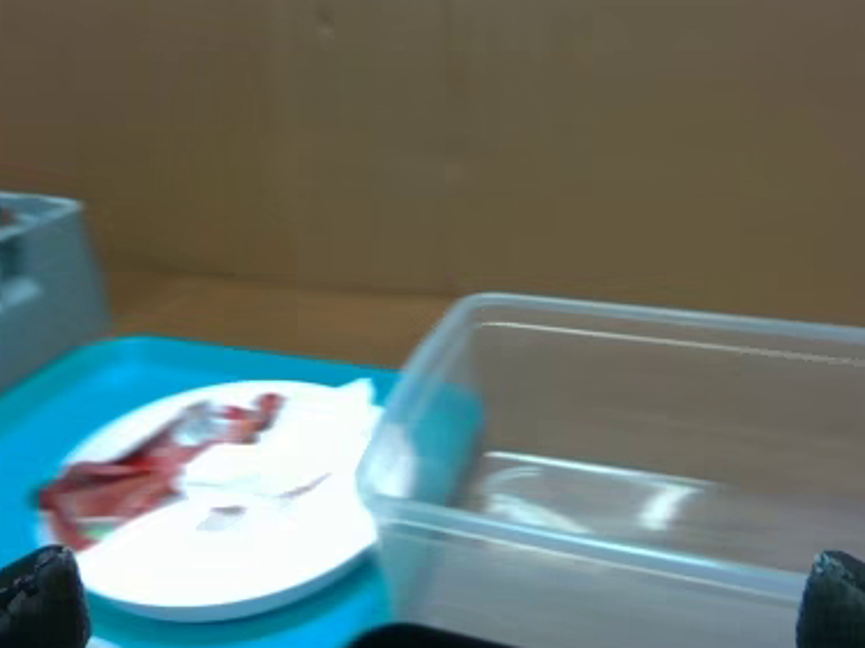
What's the remaining forward stroke to the round plate at (192,563) (centimeters)? A rough figure will do. Just the number.
Answer:
20
How far is the round plate at (192,563) displaced sideways from the gripper fingers (centimeters)? A rough figure will do.
Answer:
12 left
